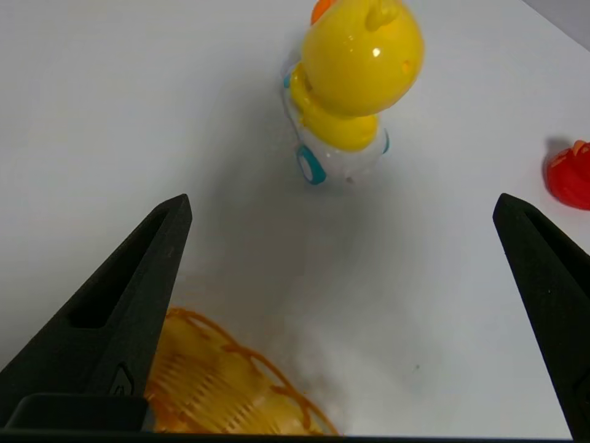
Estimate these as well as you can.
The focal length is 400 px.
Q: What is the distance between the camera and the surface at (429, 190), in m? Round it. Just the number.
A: 0.29
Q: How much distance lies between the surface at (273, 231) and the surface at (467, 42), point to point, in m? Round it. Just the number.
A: 0.22
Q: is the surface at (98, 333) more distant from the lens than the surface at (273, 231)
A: No
